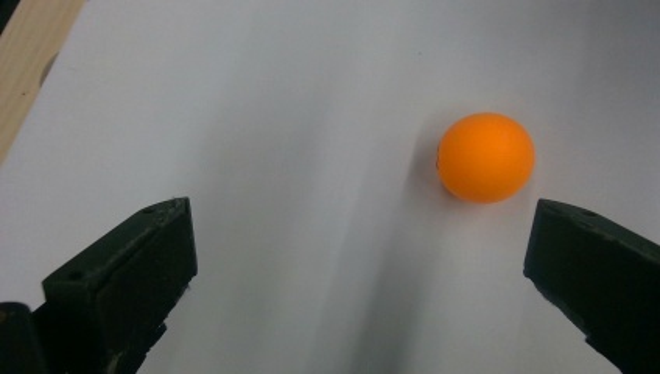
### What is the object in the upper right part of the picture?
An orange ball

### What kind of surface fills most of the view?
A plain, pale grey or white surface

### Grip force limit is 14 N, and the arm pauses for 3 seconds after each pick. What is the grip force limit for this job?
14 N

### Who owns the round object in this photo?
Can't tell from the photo

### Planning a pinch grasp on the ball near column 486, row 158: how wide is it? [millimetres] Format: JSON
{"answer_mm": 38}

